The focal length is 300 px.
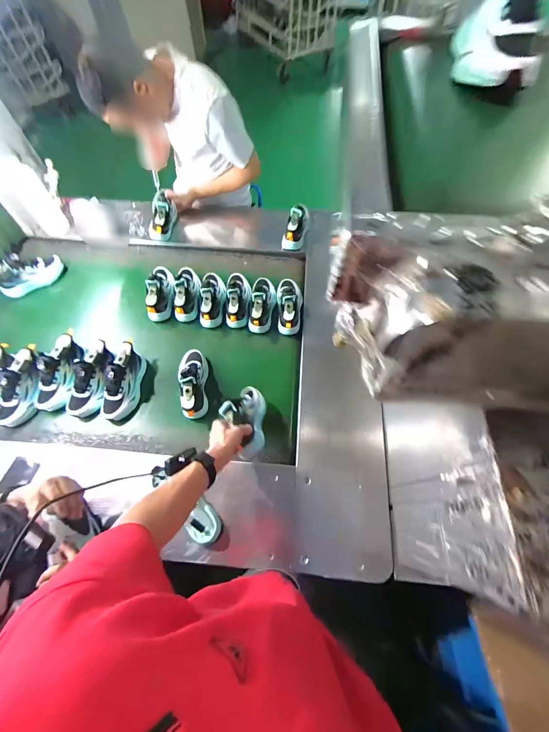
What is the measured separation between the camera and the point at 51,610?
18.5 cm

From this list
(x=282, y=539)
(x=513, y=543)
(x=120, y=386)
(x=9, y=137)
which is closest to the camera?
(x=513, y=543)

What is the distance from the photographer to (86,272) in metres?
1.20

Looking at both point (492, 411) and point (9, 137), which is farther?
point (9, 137)

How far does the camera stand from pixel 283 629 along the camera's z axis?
0.28m

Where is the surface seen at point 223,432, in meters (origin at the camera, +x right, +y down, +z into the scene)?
(-0.107, 0.139, 0.621)

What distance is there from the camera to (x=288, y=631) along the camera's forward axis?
0.29 meters

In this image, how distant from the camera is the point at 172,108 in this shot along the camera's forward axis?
40.32 inches

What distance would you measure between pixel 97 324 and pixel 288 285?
89.2 cm

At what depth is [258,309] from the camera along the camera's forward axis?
36.97 inches

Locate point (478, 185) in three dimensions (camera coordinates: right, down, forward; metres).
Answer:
(0.558, -0.492, 0.816)

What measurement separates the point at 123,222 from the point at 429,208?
3.542 ft

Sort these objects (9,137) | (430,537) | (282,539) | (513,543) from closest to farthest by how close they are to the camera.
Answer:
1. (513,543)
2. (430,537)
3. (282,539)
4. (9,137)

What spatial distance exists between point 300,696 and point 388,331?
0.30 metres

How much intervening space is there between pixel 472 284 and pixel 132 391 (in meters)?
0.87

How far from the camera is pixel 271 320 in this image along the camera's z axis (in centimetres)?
103.4

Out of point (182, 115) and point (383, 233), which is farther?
point (182, 115)

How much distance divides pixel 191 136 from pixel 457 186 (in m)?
0.94

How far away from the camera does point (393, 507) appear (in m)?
0.74

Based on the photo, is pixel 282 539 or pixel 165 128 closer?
pixel 282 539

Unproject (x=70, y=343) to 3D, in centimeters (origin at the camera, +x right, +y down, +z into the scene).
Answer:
(-60.4, -6.6, 88.4)

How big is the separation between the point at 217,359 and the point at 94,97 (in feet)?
2.67

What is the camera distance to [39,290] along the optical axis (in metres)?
1.04
